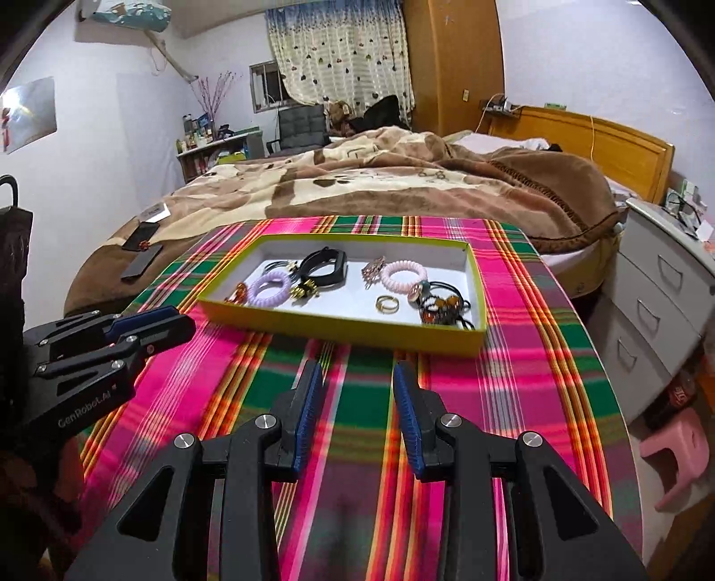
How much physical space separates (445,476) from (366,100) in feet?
9.40

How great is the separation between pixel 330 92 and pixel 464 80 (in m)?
1.27

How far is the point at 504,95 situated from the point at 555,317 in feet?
6.87

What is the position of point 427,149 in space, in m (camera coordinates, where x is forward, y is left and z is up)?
(1.162, -0.351, 0.733)

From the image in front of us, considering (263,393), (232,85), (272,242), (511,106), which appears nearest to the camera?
(263,393)

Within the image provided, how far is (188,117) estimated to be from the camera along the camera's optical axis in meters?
1.87

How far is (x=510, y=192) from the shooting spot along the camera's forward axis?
72.2 cm

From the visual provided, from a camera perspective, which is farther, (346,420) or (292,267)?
(292,267)

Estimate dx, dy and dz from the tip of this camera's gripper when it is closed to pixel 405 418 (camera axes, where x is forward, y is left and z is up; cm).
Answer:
(-3.8, -1.7, -0.6)

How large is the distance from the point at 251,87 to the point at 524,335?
298.5cm

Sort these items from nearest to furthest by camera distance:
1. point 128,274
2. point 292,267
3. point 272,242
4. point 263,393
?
point 263,393 < point 292,267 < point 272,242 < point 128,274

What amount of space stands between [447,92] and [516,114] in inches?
20.63

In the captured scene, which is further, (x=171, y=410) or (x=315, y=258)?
(x=315, y=258)

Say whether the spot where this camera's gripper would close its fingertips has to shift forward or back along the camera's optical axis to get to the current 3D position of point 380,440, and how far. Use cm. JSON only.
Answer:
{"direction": "forward", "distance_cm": 3.9}

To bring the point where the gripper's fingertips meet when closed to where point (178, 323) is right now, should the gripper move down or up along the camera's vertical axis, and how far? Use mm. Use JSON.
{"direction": "up", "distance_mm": 22}

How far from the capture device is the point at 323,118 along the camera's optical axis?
2.12 metres

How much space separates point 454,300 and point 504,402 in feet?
0.32

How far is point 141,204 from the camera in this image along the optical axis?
59.15 inches

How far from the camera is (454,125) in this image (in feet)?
5.30

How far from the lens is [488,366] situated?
0.676ft

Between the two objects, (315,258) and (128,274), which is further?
(128,274)

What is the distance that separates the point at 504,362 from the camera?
8.15 inches

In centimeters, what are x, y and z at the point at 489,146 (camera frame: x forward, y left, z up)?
(121.4, -73.5, 84.3)

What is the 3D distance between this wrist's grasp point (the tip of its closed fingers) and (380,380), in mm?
86

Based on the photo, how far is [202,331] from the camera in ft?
0.87

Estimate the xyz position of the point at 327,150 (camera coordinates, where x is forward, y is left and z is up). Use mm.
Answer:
(1242, 141, 753)

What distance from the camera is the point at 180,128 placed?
1.83 m
